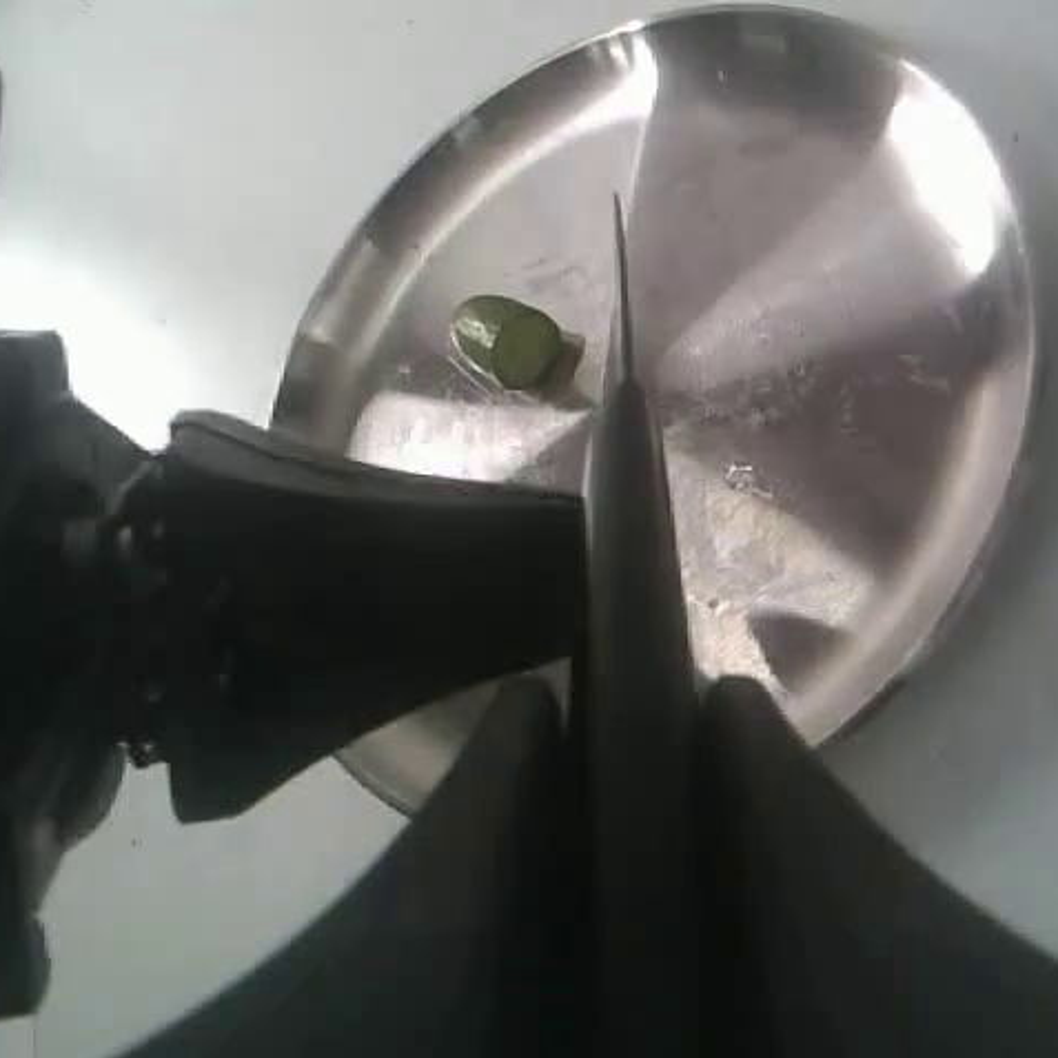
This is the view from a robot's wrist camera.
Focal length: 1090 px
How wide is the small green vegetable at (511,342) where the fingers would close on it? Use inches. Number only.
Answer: 1.0
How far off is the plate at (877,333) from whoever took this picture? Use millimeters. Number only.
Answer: 294
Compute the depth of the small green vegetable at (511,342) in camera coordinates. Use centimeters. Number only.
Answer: 33.9
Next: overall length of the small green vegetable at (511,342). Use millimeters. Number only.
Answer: 35
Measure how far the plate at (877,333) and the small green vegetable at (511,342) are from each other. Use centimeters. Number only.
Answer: 11.2
